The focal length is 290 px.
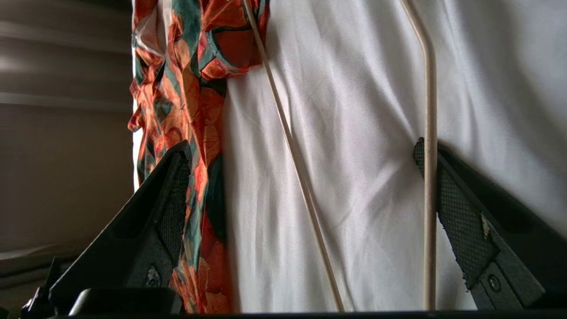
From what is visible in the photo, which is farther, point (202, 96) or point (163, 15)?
point (163, 15)

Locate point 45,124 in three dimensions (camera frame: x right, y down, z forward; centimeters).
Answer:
(-106.8, -15.9, 125.9)

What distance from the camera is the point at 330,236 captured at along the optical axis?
167 mm

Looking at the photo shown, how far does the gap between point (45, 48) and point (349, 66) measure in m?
1.606

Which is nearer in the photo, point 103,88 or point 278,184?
point 278,184

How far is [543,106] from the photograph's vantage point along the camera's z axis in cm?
8.2

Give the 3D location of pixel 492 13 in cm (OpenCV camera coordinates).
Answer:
(6.6, -4.6, 8.9)

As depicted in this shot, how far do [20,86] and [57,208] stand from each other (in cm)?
55.3

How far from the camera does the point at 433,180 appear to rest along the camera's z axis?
0.099 metres

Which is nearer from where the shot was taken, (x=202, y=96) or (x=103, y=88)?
(x=202, y=96)

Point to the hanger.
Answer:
(292, 150)

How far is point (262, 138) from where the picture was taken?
0.760 ft

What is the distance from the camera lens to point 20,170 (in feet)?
4.016

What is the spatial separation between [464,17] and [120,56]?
1.640 m

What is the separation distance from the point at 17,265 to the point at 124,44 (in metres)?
1.102

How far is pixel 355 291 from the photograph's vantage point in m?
0.150

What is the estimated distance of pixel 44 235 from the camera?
4.222ft

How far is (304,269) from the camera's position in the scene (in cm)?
18.8
